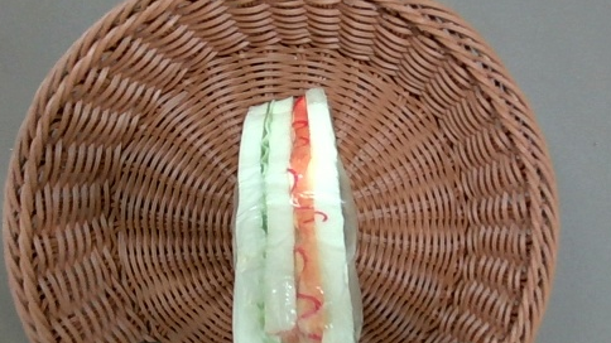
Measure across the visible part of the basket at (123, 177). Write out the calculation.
Physical size ≈ 29.1 cm
Opposite edges: (4, 223), (557, 223)
Size in the image = 557 − 4 = 553 px
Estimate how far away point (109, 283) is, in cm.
29.5
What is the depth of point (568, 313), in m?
0.331
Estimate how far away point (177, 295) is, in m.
0.301
